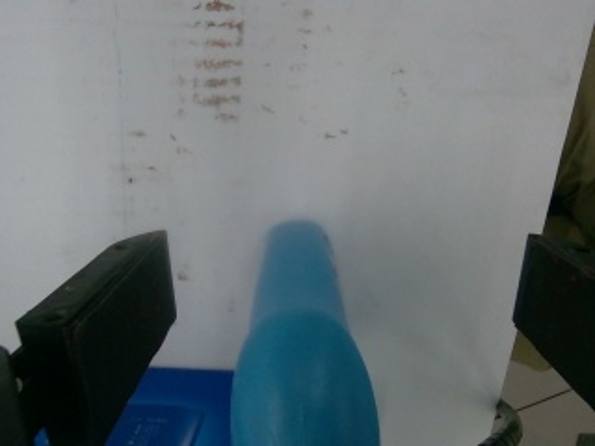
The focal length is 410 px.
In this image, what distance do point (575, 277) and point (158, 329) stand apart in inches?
3.46

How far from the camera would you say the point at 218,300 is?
298 mm

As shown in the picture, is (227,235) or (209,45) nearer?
(209,45)

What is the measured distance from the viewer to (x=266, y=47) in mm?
257

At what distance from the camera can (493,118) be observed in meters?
0.27

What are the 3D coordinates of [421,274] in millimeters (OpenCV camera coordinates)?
(91, 38, 295)

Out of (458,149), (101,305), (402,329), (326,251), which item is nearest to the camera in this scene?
(101,305)

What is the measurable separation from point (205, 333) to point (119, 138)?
152 millimetres

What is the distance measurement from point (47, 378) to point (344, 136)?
0.24m

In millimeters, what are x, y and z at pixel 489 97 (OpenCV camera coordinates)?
(129, -84, 268)

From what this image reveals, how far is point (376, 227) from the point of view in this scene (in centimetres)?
28.7

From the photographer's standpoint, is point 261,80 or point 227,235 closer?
point 261,80

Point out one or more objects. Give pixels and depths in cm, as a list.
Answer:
- carton (160, 422): 25.9 cm
- bottle (304, 363): 13.0 cm

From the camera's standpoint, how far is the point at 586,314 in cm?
7.5

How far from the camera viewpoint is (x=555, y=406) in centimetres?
107.4

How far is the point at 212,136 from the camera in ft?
0.89

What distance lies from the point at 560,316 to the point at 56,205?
29.6 cm

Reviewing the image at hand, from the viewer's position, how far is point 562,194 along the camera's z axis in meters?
0.43
